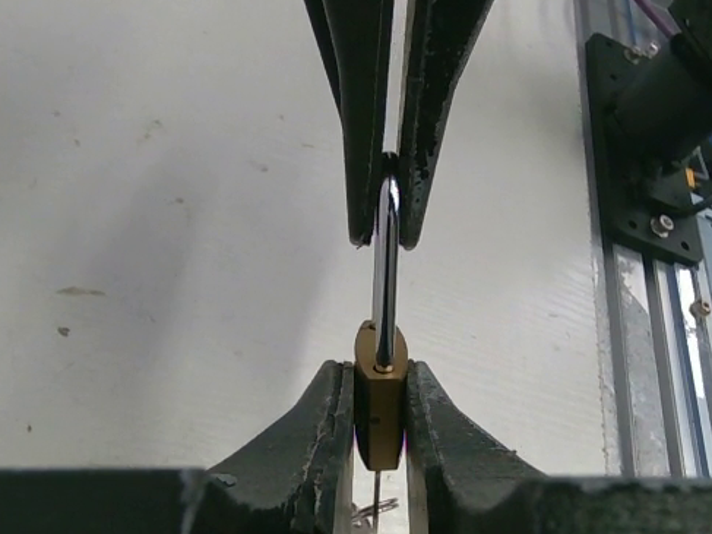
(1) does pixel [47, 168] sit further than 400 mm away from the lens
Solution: No.
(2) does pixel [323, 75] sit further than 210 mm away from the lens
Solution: Yes.
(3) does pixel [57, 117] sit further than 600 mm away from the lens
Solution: No.
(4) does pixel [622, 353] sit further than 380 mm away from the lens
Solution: No.
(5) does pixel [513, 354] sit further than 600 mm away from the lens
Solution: No.
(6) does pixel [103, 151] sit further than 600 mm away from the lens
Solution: No.
